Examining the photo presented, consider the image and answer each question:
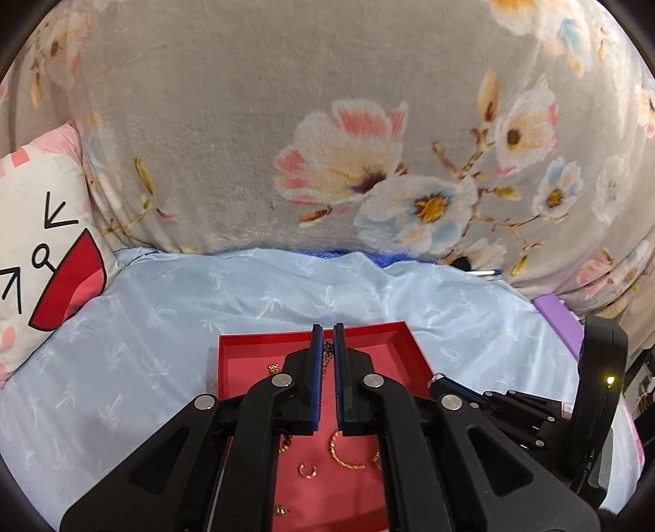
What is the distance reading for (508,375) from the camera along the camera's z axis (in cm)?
31.9

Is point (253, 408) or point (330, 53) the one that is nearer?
point (253, 408)

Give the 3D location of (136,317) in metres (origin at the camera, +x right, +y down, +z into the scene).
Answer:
(-0.273, 0.074, 0.277)

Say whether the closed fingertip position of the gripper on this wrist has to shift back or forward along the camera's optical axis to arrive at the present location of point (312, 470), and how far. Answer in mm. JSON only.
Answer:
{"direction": "forward", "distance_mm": 65}

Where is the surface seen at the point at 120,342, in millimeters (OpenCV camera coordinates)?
(-284, 106, 247)

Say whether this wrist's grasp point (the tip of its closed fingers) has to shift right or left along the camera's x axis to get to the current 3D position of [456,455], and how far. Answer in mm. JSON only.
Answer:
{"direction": "right", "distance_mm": 31}

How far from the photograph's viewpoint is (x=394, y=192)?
37.4 centimetres

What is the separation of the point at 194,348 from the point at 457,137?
0.463 metres

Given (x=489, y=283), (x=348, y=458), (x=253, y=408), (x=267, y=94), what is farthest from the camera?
(x=489, y=283)

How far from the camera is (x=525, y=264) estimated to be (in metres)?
0.489

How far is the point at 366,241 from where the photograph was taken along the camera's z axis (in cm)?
45.2

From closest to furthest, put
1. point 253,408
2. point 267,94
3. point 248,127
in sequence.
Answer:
point 253,408 < point 267,94 < point 248,127

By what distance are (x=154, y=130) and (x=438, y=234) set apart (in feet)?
1.674

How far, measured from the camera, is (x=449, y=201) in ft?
1.262

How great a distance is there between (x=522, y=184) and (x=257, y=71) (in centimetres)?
47.0

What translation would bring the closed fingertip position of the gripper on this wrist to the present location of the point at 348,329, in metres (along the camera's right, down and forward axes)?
(0.026, 0.043, 0.172)

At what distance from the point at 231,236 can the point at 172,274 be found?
123 mm

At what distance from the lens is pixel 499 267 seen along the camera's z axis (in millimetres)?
512

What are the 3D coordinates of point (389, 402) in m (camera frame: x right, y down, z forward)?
(0.018, 0.040, 0.064)

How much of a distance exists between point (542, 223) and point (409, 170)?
36.7 cm

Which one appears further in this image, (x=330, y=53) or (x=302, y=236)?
(x=302, y=236)

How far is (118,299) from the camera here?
0.281 meters

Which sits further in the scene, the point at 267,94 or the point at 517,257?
the point at 517,257

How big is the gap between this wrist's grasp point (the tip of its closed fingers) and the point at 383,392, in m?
0.064

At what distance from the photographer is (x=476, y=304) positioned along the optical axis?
406 mm

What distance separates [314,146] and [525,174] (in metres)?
0.380

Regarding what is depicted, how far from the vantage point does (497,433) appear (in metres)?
0.045
